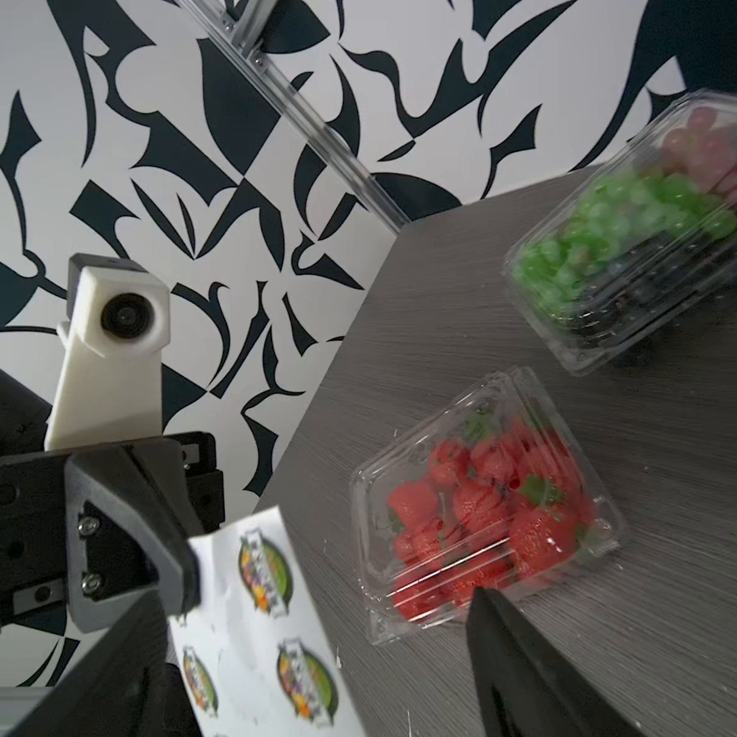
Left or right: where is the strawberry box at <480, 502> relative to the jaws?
Right.
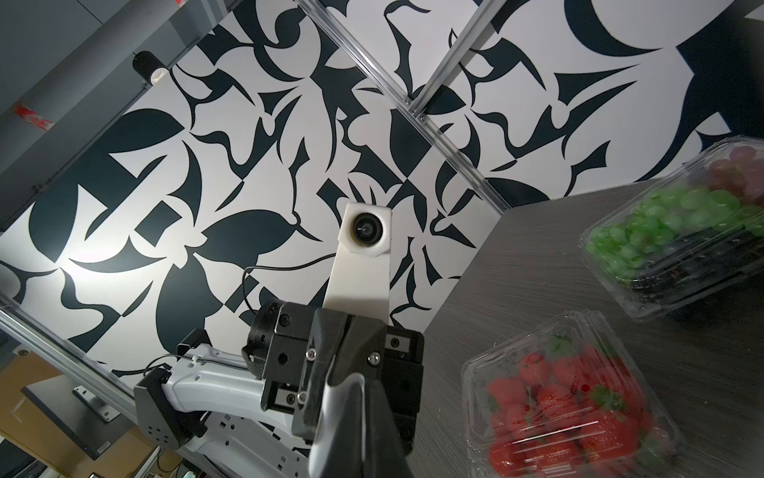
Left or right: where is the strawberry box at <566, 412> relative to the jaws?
Right.
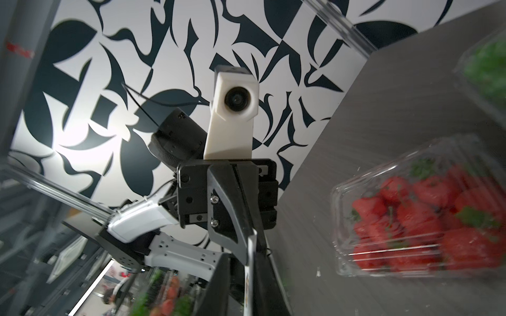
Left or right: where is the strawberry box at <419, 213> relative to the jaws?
Right.
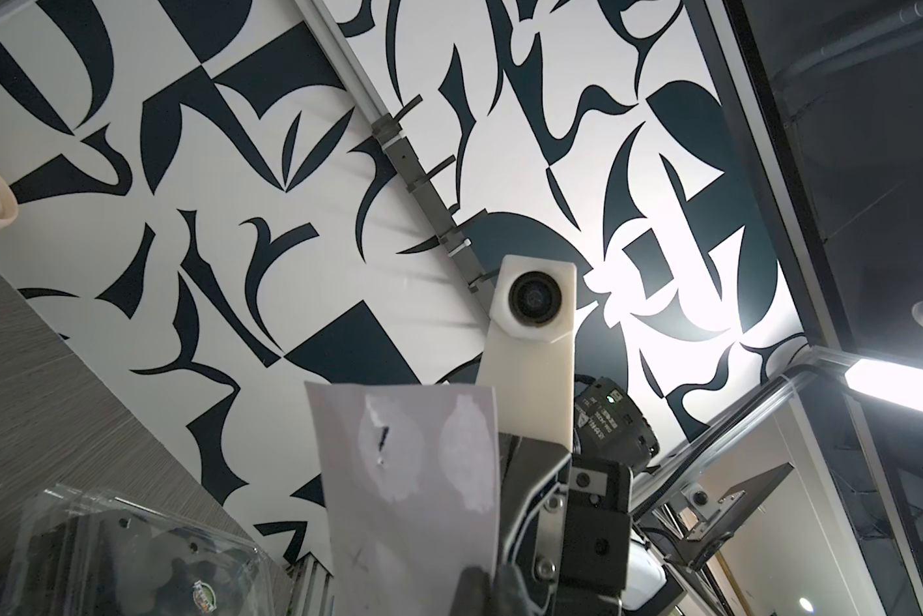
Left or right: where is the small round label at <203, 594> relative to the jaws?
Left.
